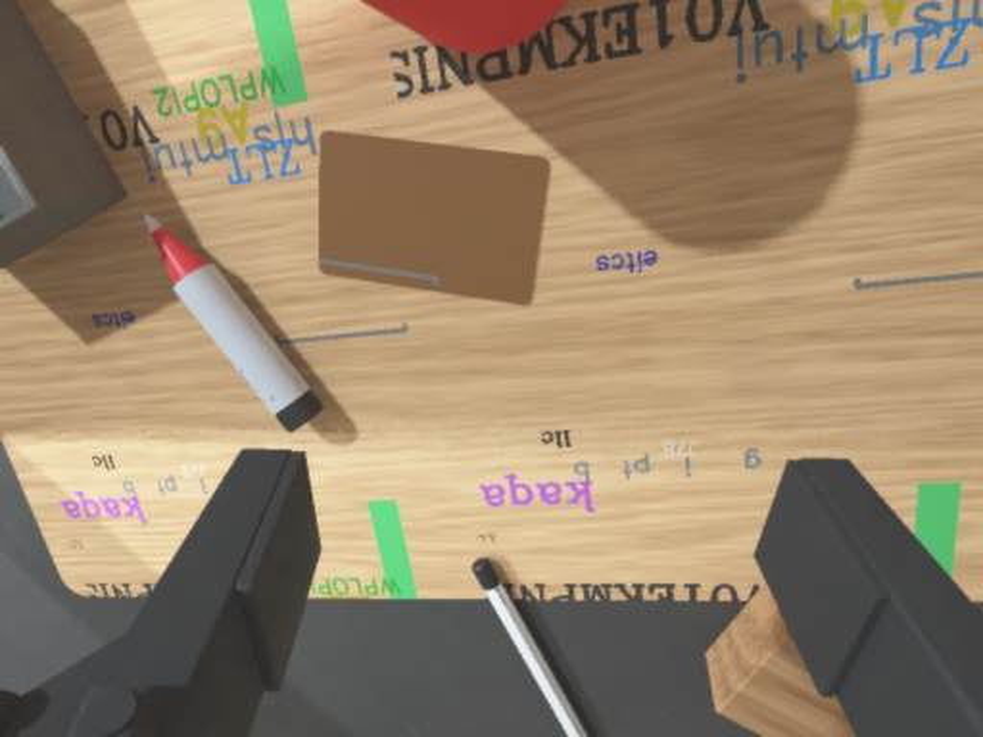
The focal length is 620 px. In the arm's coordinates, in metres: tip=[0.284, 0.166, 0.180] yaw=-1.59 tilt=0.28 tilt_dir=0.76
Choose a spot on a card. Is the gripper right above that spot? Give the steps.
Card: pixel (431, 215)
Going straight down, the gripper lands at: (582, 307)
Error right in the picture ≈ -0.060 m
Error up in the picture ≈ 0.032 m
Picture right, in the arm's axes = (cos(yaw), sin(yaw)) = (cos(-1.59), sin(-1.59)) = (-0.019, -1.000)
Picture up, in the arm's axes = (-sin(yaw), cos(yaw)) = (1.000, -0.019)
Move = error right × picture right + error up × picture up = -0.060 × (-0.019, -1.000) + 0.032 × (1.000, -0.019) = (0.033, 0.059) m
Goal = tip + move = (0.284, 0.166) + (0.033, 0.059) = (0.317, 0.225) m
Distance to move = √(0.033² + 0.059²) = 0.068 m
Lined up (within 0.02 m)? 0.068 ≥ 0.02, so no
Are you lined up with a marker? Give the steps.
Marker: pixel (237, 331)
Going straight down, the gripper lands at: (582, 307)
Error right in the picture ≈ -0.135 m
Error up in the picture ≈ -0.016 m
Picture right, in the arm's axes = (cos(yaw), sin(yaw)) = (cos(-1.59), sin(-1.59)) = (-0.019, -1.000)
Picture up, in the arm's axes = (-sin(yaw), cos(yaw)) = (1.000, -0.019)
Move = error right × picture right + error up × picture up = -0.135 × (-0.019, -1.000) + (-0.016) × (1.000, -0.019) = (-0.013, 0.135) m
Goal = tip + move = (0.284, 0.166) + (-0.013, 0.135) = (0.271, 0.301) m
Distance to move = √((-0.013)² + 0.135²) = 0.136 m
Lined up (within 0.02 m)? 0.136 ≥ 0.02, so no
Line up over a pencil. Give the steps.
Pencil: pixel (527, 645)
Going straight down, the gripper lands at: (582, 307)
Error right in the picture ≈ -0.013 m
Error up in the picture ≈ -0.156 m
Picture right, in the arm's axes = (cos(yaw), sin(yaw)) = (cos(-1.59), sin(-1.59)) = (-0.019, -1.000)
Picture up, in the arm's axes = (-sin(yaw), cos(yaw)) = (1.000, -0.019)
Move = error right × picture right + error up × picture up = -0.013 × (-0.019, -1.000) + (-0.156) × (1.000, -0.019) = (-0.156, 0.016) m
Goal = tip + move = (0.284, 0.166) + (-0.156, 0.016) = (0.128, 0.182) m
Distance to move = √((-0.156)² + 0.016²) = 0.157 m
Lined up already (within 0.02 m)? 0.157 ≥ 0.02, so no
